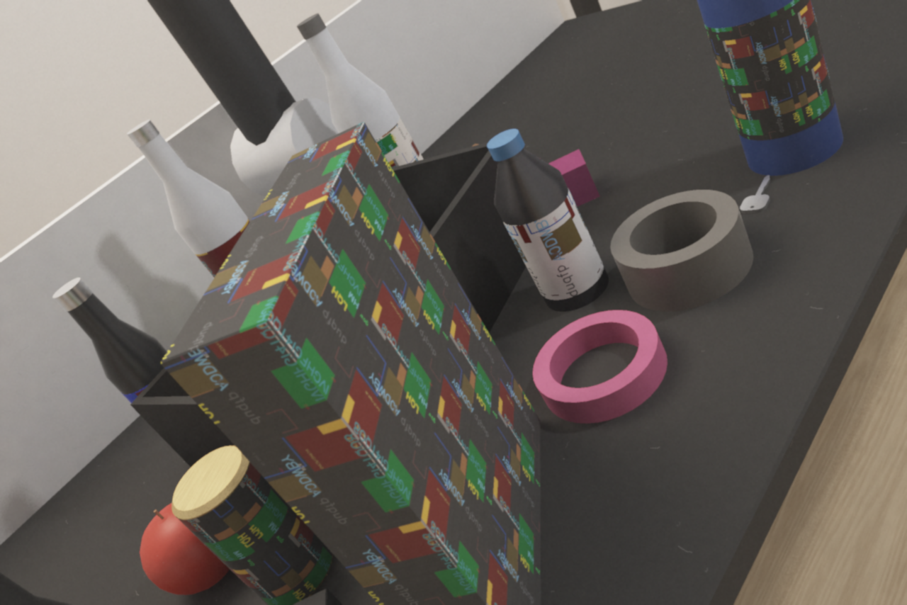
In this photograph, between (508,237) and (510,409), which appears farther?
(508,237)

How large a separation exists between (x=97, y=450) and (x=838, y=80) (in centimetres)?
98.3

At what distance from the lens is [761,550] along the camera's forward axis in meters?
1.13

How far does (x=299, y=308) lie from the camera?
1.069ft

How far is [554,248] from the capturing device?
666mm

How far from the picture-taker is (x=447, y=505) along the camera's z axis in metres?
0.40

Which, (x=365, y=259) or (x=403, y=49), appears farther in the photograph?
(x=403, y=49)

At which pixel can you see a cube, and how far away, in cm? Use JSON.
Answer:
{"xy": [577, 177], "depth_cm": 83.8}

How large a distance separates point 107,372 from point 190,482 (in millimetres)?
249

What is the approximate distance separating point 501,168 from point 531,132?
0.47 metres

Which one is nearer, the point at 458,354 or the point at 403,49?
the point at 458,354

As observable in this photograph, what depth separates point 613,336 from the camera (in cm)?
63.3

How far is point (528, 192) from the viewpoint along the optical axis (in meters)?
0.64

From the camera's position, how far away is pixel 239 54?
895 mm

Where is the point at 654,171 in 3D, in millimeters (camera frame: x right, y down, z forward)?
(226, -147, 837)

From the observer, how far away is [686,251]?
1.993ft

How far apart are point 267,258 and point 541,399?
33.1 centimetres

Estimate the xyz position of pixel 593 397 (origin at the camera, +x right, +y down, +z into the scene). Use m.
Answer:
(0.105, 0.072, 0.562)
